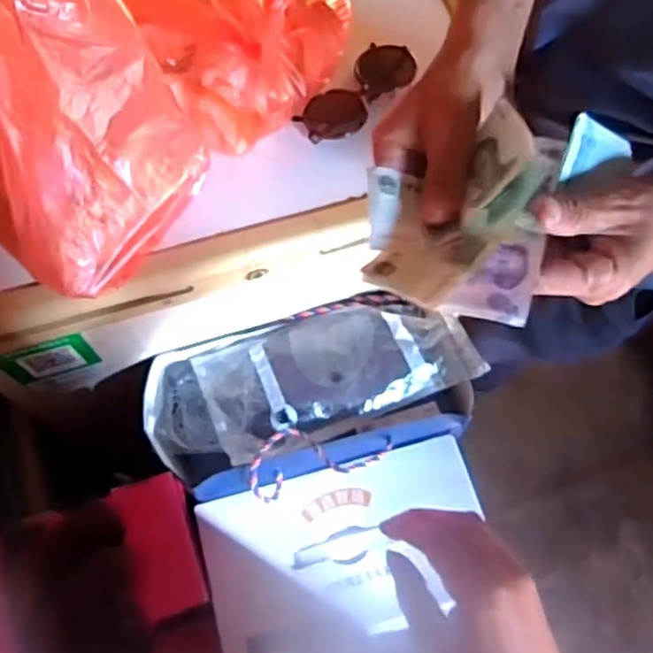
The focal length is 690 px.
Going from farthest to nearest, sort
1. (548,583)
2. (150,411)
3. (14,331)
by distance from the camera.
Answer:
(548,583)
(150,411)
(14,331)

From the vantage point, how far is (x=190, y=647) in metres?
0.754

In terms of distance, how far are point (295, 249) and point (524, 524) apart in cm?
125.2

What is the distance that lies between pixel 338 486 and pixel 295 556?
0.083m

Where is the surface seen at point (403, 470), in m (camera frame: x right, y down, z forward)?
(0.081, 0.153, 0.737)

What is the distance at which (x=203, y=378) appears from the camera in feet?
2.444

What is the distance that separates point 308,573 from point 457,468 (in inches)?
7.45

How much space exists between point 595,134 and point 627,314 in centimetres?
27.1

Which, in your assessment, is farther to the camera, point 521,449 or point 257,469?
point 521,449

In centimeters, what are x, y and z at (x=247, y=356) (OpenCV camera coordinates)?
(-8.5, 3.2, 74.6)

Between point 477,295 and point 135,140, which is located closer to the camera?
point 477,295

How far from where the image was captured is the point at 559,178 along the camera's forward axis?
43.8 cm

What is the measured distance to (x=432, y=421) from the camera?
0.740 m

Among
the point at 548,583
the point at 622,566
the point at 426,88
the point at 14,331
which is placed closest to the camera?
the point at 426,88

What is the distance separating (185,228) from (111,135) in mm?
259

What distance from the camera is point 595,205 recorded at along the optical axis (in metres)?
0.422

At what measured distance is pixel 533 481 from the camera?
1616 mm

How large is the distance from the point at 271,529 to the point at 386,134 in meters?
0.429

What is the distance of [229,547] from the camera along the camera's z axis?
707mm

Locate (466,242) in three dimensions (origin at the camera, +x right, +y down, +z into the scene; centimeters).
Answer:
(8.7, -5.2, 43.0)

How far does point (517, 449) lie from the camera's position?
1.620 m

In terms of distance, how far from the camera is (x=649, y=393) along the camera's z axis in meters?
1.533
